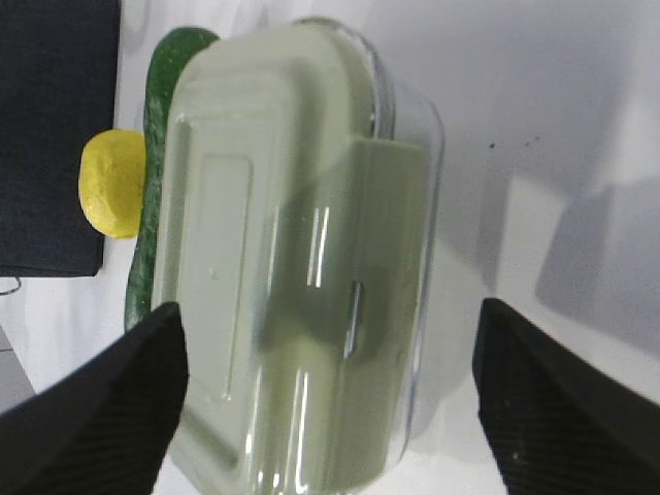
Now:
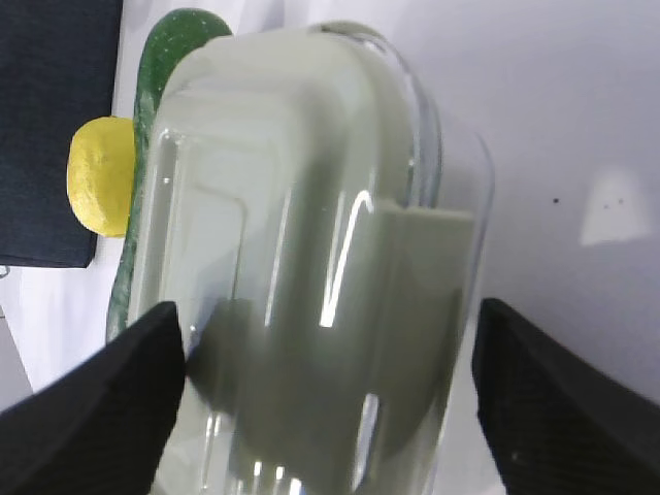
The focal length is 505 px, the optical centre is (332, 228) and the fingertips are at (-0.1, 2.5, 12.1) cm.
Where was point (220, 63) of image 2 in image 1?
[222, 57]
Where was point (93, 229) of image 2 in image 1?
[104, 231]
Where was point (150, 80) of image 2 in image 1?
[157, 88]
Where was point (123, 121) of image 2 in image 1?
[127, 132]
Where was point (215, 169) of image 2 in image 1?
[223, 139]
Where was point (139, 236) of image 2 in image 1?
[160, 213]
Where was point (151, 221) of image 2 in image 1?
[171, 194]
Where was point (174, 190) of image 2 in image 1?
[189, 164]
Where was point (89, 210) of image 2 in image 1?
[101, 214]
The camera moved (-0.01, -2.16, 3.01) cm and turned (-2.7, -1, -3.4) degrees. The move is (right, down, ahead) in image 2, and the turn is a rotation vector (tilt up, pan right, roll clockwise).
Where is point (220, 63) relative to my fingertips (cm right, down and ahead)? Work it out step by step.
Match in image 1: (222, 57)
Lens distortion: small
Without the rotation = (222, 57) rotated by (2.7, 1, 3.4) degrees = (241, 25)
Disparity in y = 25 - 63 = -38 px
Pixels from centre = 25 - 228 = -203 px
Depth = (focal length · move down - pixels from centre · move ahead) / disparity = (505 · (-2.16) - (-203) · 3.01) / (-38) = (-1090.8 - (-611.03)) / (-38) = -479.77 / (-38) = 12.6 cm
Right of the camera = (x - centre x) · depth / focal length = (220 - 332) · 12.6 / 505 = -2.8 cm
Down from the camera = (y - centre y) · depth / focal length = (63 - 228) · 12.6 / 505 = -4.1 cm
Offset = (right, down, depth) - fingertips = (-2.8, -4.1, 12.6) - (-0.1, 2.5, 12.1) = (-2.7, -6.6, 0.5) cm
Between the fingers? no
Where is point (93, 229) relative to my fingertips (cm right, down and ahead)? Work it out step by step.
Match in image 1: (104, 231)
Lens distortion: small
Without the rotation = (104, 231) rotated by (2.7, 1, 3.4) degrees = (115, 194)
Disparity in y = 194 - 229 = -35 px
Pixels from centre = 194 - 228 = -34 px
Depth = (focal length · move down - pixels from centre · move ahead) / disparity = (505 · (-2.16) - (-34) · 3.01) / (-35) = (-1090.8 - (-102.34)) / (-35) = -988.46 / (-35) = 28.2 cm
Right of the camera ≈ -13.2 cm
Down from the camera ≈ 0.0 cm
Offset = (right, down, depth) - fingertips = (-13.2, 0.0, 28.2) - (-0.1, 2.5, 12.1) = (-13.1, -2.5, 16.1) cm
Between the fingers? no
